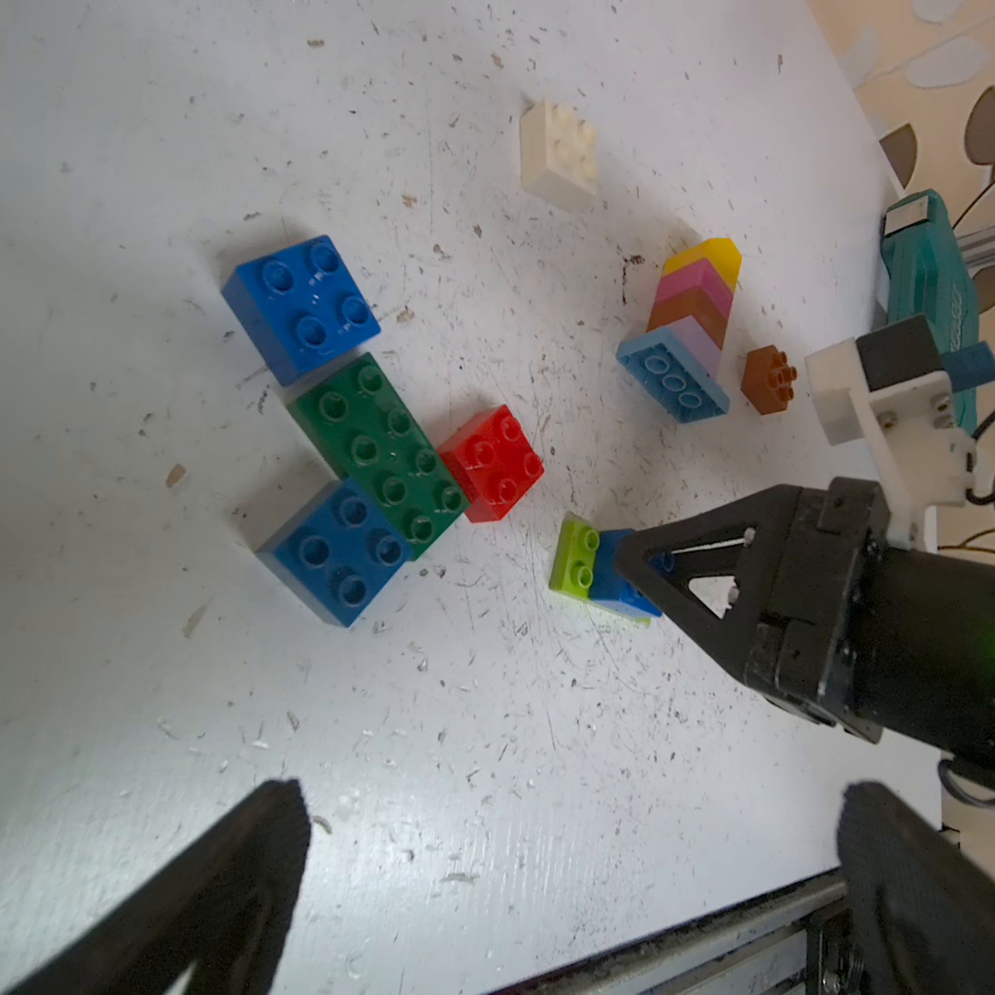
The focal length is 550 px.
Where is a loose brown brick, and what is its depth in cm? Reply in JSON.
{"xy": [769, 380], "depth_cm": 37.5}
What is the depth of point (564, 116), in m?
0.253
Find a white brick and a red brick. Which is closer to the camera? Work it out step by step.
White brick: at (558, 156), depth ≈ 24.9 cm
Red brick: at (492, 461), depth ≈ 20.5 cm
Depths: 20.5 < 24.9
Closer: red brick
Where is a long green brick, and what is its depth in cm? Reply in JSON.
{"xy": [380, 453], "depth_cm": 18.9}
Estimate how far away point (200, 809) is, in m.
0.156
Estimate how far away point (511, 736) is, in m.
0.229
